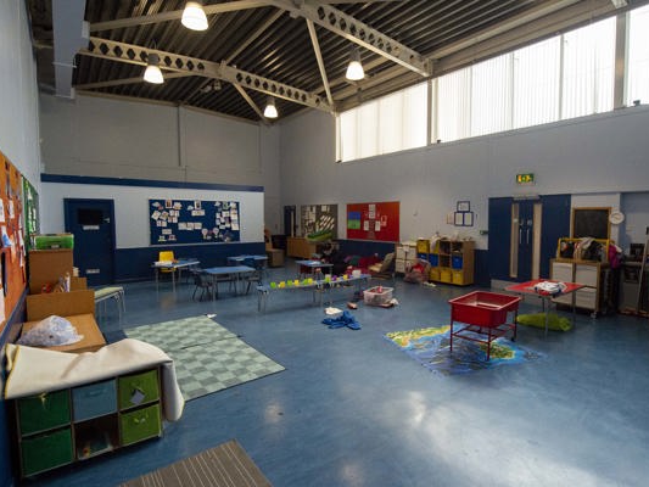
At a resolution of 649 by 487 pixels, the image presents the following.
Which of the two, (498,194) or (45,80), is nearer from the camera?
(498,194)

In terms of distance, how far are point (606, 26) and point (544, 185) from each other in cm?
291

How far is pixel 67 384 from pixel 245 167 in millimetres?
13027

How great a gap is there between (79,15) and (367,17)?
4924mm

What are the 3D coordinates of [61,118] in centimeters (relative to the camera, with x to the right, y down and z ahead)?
(-765, -368, 1159)

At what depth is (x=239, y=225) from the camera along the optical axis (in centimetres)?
1153

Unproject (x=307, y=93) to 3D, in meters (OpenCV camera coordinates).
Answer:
(-0.48, -4.75, 11.62)

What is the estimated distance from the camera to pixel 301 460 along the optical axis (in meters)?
2.60

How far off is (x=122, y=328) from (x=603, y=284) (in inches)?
312

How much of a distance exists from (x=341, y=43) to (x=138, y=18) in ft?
13.6

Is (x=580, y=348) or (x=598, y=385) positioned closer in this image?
(x=598, y=385)

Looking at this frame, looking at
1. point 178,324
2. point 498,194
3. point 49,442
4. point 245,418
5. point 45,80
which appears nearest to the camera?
point 49,442

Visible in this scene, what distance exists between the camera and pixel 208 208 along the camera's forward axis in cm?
1091

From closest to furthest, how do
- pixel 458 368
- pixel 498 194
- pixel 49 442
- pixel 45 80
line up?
pixel 49 442 < pixel 458 368 < pixel 498 194 < pixel 45 80

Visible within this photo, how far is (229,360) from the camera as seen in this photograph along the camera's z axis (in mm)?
4445

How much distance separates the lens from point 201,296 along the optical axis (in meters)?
8.08

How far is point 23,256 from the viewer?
13.8 ft

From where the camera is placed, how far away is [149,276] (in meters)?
10.3

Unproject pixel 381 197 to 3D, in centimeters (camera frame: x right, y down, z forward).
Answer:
(178, -139, 1098)

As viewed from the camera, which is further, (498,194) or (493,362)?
(498,194)

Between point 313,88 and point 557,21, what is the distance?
702 centimetres

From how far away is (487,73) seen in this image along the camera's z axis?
7.93 m

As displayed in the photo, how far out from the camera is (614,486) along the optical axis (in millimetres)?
2158
